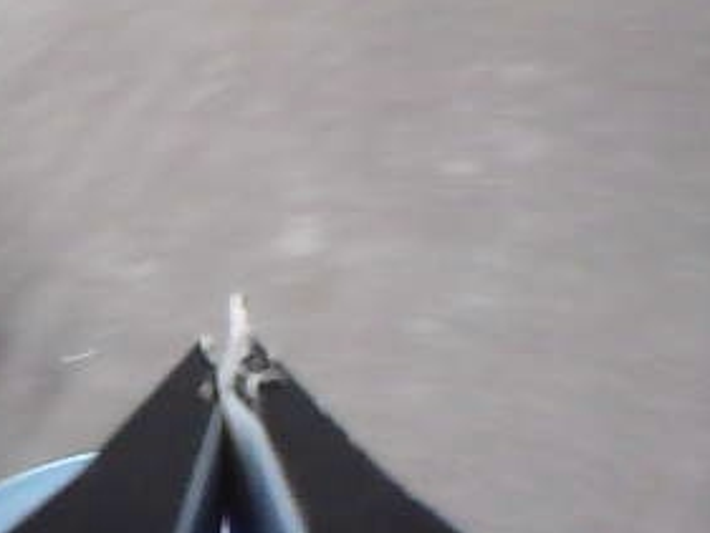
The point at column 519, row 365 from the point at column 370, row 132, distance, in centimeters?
16 centimeters
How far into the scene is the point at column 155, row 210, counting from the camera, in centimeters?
54 centimeters
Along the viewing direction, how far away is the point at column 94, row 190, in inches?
22 inches
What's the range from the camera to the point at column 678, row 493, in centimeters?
42 centimeters
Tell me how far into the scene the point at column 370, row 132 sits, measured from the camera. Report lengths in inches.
23 inches
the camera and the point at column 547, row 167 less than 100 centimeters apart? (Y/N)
Y
